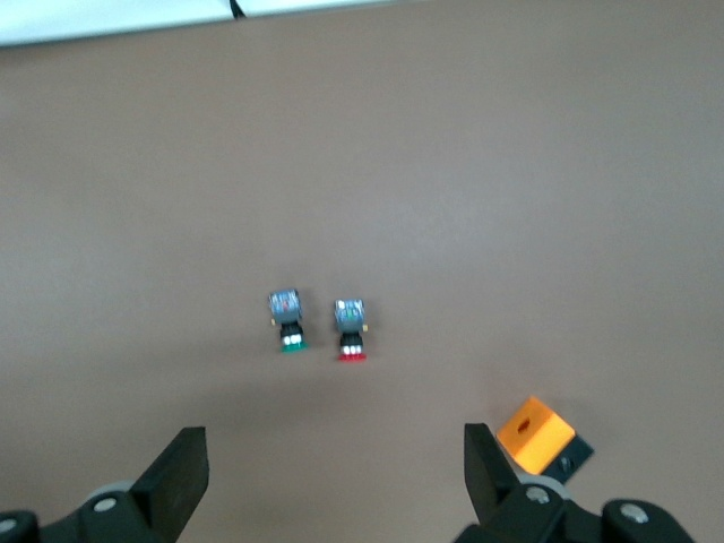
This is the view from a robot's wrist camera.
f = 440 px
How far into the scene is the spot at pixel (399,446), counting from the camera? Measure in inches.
About 22.7 inches
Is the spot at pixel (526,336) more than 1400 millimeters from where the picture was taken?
No
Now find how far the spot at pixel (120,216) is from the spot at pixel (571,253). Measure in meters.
About 0.600 meters
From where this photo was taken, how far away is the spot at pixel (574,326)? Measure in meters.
About 0.571 meters
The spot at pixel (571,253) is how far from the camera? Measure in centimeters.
About 57.0 centimeters
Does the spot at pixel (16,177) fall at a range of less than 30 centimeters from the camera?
No
